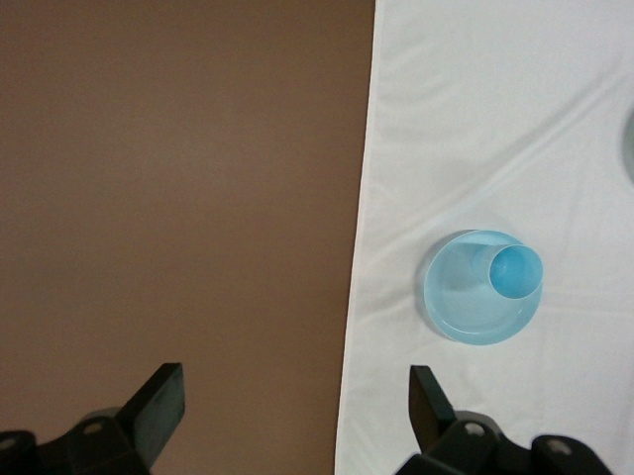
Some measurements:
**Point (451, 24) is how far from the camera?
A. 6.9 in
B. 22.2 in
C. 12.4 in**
B

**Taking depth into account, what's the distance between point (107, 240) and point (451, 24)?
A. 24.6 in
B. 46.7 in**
A

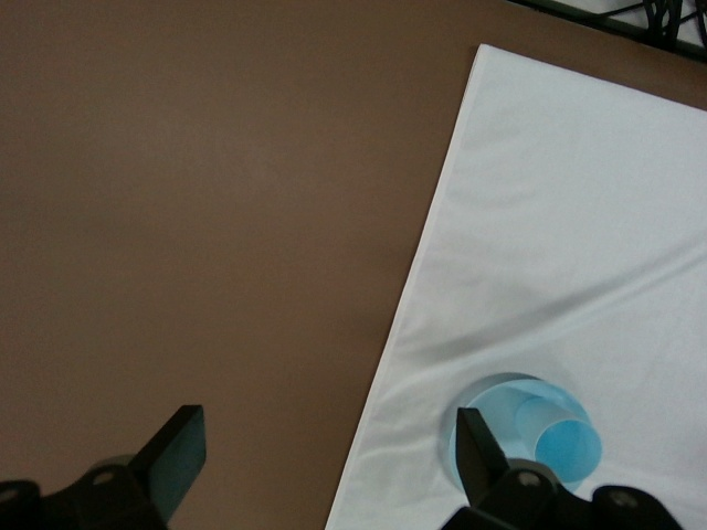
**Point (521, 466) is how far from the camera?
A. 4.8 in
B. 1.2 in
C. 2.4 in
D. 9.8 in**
A

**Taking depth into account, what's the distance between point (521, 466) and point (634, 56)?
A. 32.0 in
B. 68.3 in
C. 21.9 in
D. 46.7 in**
C

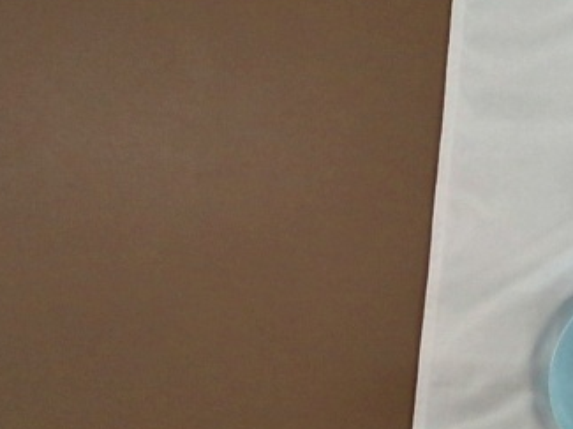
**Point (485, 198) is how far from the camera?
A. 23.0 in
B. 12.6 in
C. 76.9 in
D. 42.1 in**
A

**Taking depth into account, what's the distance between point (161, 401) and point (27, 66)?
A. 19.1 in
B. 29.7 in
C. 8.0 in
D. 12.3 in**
D

